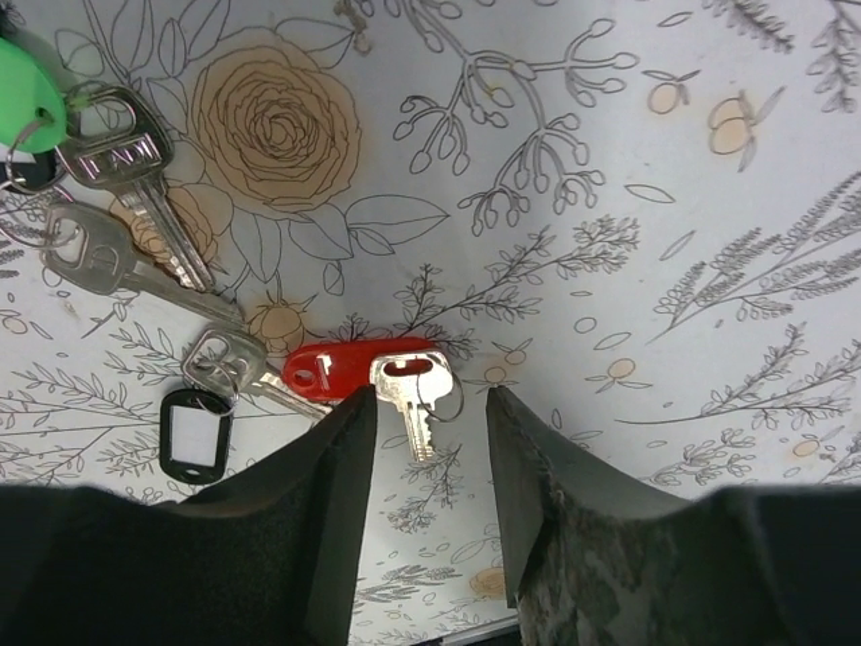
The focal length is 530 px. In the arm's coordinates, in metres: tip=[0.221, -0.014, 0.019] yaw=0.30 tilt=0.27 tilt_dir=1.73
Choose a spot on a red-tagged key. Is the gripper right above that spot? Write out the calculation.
Red-tagged key: at (324, 370)
Going straight down, the gripper lands at: (431, 370)
Offset right in the image ≈ -0.032 m
Offset up in the image ≈ 0.001 m
Image right, in the arm's axes = (cos(yaw), sin(yaw)) = (cos(0.30), sin(0.30)) = (0.955, 0.296)
Image up, in the arm's axes = (-sin(yaw), cos(yaw)) = (-0.296, 0.955)
Move = offset right · image right + offset up · image up = -0.032 · (0.955, 0.296) + 0.001 · (-0.296, 0.955) = (-0.031, -0.009) m
Target = tip + move = (0.221, -0.014) + (-0.031, -0.009) = (0.190, -0.023) m
Distance to move = √((-0.031)² + (-0.009)²) = 0.032 m
Lined up (within 0.02 m)? 0.032 ≥ 0.02, so no
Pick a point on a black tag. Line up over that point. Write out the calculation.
Black tag: at (190, 404)
Going straight down, the gripper lands at: (431, 370)
Offset right in the image ≈ -0.076 m
Offset up in the image ≈ -0.011 m
Image right, in the arm's axes = (cos(yaw), sin(yaw)) = (cos(0.30), sin(0.30)) = (0.955, 0.296)
Image up, in the arm's axes = (-sin(yaw), cos(yaw)) = (-0.296, 0.955)
Move = offset right · image right + offset up · image up = -0.076 · (0.955, 0.296) + (-0.011) · (-0.296, 0.955) = (-0.069, -0.033) m
Target = tip + move = (0.221, -0.014) + (-0.069, -0.033) = (0.152, -0.047) m
Distance to move = √((-0.069)² + (-0.033)²) = 0.076 m
Lined up before the move (within 0.02 m)? 0.076 ≥ 0.02, so no
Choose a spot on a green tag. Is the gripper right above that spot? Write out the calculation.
Green tag: at (31, 97)
Going straight down, the gripper lands at: (431, 370)
Offset right in the image ≈ -0.081 m
Offset up in the image ≈ 0.080 m
Image right, in the arm's axes = (cos(yaw), sin(yaw)) = (cos(0.30), sin(0.30)) = (0.955, 0.296)
Image up, in the arm's axes = (-sin(yaw), cos(yaw)) = (-0.296, 0.955)
Move = offset right · image right + offset up · image up = -0.081 · (0.955, 0.296) + 0.080 · (-0.296, 0.955) = (-0.101, 0.052) m
Target = tip + move = (0.221, -0.014) + (-0.101, 0.052) = (0.120, 0.038) m
Distance to move = √((-0.101)² + 0.052²) = 0.114 m
Lined up (within 0.02 m)? 0.114 ≥ 0.02, so no
